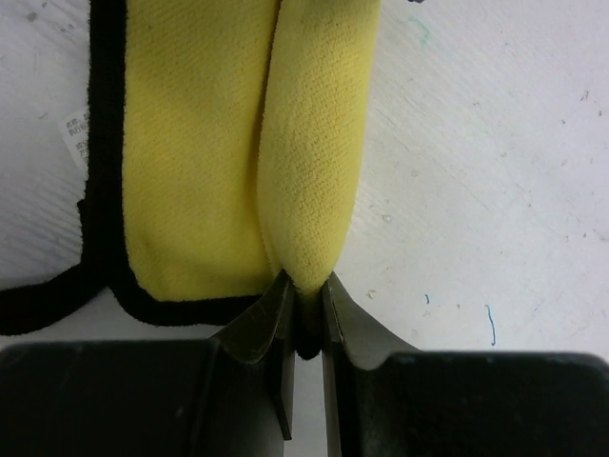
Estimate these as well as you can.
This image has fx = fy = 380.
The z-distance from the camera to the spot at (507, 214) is 7.7 inches.
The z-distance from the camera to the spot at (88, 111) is 5.2 inches.
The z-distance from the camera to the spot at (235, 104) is 5.2 inches.
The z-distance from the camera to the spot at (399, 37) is 6.5 inches.
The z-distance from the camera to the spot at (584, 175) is 8.2 inches.
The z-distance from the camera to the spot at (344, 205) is 5.1 inches.
